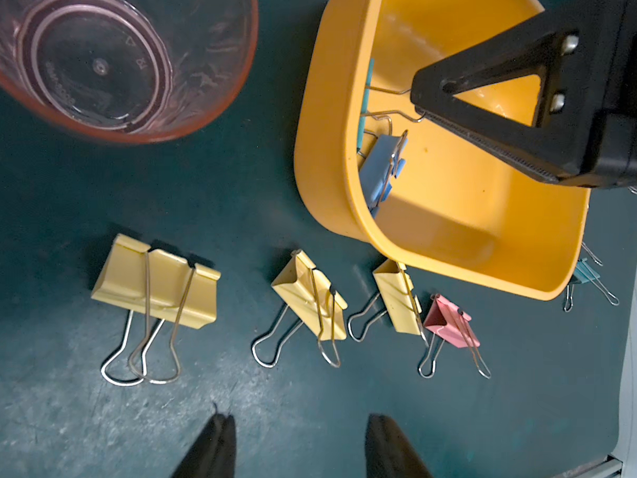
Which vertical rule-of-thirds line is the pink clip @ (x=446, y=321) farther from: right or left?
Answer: Left.
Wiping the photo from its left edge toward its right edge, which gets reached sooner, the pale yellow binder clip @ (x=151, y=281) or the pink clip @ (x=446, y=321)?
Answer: The pale yellow binder clip.
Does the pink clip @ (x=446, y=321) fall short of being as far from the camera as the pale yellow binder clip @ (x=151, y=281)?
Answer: No.
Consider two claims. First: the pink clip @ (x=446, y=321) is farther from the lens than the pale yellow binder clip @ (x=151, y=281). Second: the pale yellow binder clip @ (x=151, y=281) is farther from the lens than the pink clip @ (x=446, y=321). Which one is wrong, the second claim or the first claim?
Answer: The second claim.
